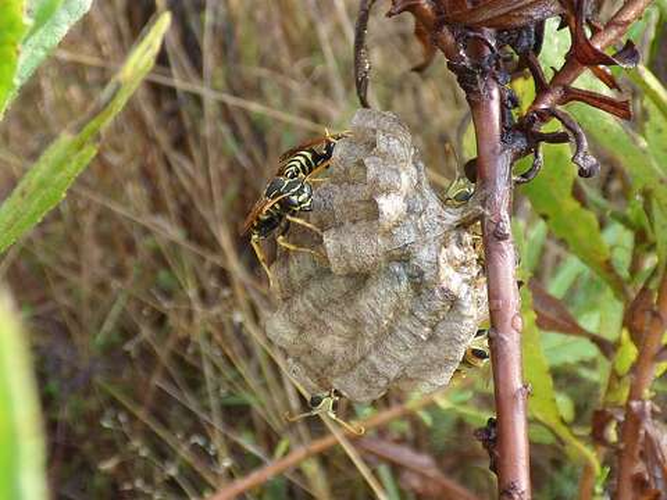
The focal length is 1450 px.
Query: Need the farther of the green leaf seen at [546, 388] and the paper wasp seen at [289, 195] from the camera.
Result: green leaf
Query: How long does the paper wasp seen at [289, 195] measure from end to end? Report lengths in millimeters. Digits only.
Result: 17
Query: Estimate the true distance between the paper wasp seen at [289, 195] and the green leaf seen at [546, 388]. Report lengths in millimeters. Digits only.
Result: 53
